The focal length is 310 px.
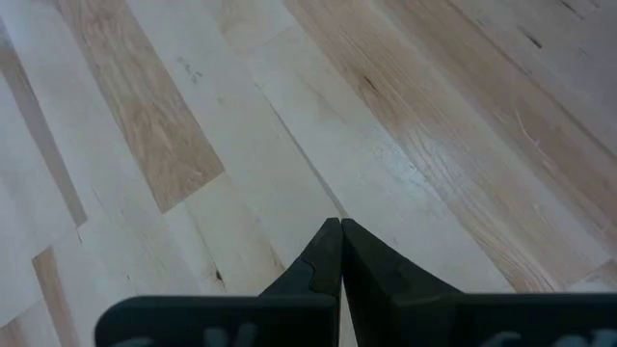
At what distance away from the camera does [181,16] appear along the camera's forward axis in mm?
213

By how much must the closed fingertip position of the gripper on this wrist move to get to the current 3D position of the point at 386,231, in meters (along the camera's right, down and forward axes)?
(0.029, 0.010, 0.052)

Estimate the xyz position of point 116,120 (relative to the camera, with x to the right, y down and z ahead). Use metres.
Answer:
(-0.127, -0.036, 0.204)

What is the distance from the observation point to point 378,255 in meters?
0.076

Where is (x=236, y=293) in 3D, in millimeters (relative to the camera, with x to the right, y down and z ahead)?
(-39, 63, 167)

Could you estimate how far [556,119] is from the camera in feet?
0.520

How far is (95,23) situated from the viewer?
225 millimetres

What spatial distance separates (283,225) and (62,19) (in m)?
0.232

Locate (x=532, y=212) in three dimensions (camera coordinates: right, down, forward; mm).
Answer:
(108, 18, 151)

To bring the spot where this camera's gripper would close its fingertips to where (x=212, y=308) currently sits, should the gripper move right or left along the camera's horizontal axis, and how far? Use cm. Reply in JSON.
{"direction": "left", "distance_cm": 2.2}

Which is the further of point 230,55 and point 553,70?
point 230,55

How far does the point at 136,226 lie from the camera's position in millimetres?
185

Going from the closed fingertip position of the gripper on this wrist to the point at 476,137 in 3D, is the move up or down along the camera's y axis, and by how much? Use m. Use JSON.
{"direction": "up", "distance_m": 0.039}

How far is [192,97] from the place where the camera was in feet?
0.649

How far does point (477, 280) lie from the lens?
14.9cm

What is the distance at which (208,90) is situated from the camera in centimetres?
19.7

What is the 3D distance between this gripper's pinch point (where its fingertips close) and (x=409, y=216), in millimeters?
65

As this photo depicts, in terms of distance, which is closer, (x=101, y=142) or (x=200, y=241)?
(x=200, y=241)

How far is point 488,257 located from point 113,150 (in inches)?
8.85

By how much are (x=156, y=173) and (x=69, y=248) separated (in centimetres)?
7.0

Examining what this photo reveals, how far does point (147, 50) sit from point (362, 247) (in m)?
0.209

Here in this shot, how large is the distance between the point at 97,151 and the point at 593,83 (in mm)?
287

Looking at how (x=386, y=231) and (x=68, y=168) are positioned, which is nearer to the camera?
(x=386, y=231)

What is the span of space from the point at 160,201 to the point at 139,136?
0.153 feet

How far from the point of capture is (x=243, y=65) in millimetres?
197
